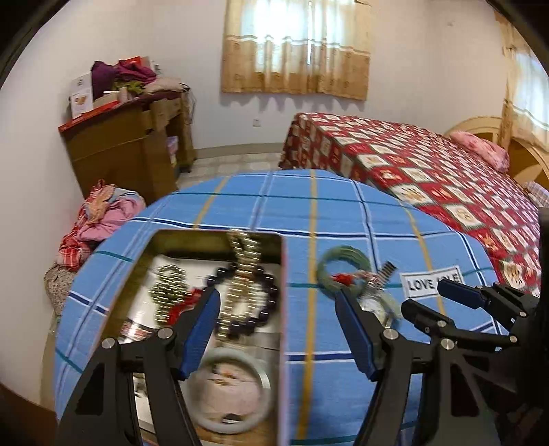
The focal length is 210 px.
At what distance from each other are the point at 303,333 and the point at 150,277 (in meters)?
0.17

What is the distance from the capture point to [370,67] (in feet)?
5.05

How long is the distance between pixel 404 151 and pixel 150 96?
1186 mm

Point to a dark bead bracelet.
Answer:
[269, 292]

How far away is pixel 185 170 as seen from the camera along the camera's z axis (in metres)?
1.80

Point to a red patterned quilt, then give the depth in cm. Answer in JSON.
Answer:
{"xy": [429, 178], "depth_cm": 45.5}

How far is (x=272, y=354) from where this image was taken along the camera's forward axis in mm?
158

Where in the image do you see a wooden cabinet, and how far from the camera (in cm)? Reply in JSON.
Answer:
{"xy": [130, 148], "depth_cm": 82.0}

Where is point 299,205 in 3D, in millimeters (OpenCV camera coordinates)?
(33, -46, 309)

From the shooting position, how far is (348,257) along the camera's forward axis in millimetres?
238

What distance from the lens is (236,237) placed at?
0.677 ft

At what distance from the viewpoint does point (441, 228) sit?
0.853 ft

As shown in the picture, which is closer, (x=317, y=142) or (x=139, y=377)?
(x=139, y=377)

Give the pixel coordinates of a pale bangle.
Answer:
(237,391)

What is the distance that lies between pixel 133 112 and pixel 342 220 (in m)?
1.06

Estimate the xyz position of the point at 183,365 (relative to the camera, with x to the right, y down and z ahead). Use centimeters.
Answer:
(-3.4, 4.7, 6.1)

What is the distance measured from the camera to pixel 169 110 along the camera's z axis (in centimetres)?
114.1

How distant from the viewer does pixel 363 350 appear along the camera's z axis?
7.1 cm

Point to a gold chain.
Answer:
[240,271]

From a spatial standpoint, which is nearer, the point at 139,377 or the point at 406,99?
the point at 139,377

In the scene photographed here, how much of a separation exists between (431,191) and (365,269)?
36.6cm

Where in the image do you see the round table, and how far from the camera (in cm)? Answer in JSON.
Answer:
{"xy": [240, 206], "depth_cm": 30.7}

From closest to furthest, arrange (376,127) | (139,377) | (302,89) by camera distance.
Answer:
(139,377) → (376,127) → (302,89)
